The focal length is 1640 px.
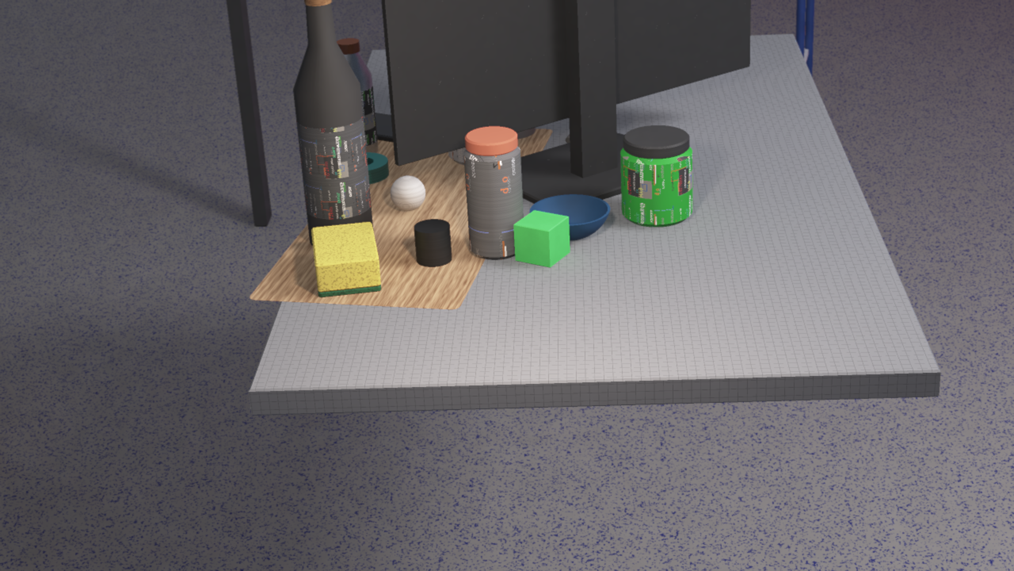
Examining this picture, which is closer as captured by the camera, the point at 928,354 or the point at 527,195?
the point at 928,354

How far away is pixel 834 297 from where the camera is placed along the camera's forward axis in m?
1.72

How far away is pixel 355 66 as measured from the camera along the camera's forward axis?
2.13m

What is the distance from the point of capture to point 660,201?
1893 millimetres

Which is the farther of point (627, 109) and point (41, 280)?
point (41, 280)

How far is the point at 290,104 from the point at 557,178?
9.309 ft

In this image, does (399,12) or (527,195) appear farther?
(527,195)

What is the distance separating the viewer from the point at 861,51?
4947 mm

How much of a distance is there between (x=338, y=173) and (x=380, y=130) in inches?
15.52

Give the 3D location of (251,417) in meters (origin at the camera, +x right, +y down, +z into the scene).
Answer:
(-0.483, 0.250, 3.096)

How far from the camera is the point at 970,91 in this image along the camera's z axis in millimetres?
4572

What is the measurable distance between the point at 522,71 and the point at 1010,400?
146.6 cm

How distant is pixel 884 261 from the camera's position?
1.80 metres

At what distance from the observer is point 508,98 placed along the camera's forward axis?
1965 millimetres

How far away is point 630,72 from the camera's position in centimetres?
206.1

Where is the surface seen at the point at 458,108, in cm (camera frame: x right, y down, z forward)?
(-5.7, -20.9, 192.7)

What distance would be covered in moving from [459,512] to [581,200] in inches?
38.42
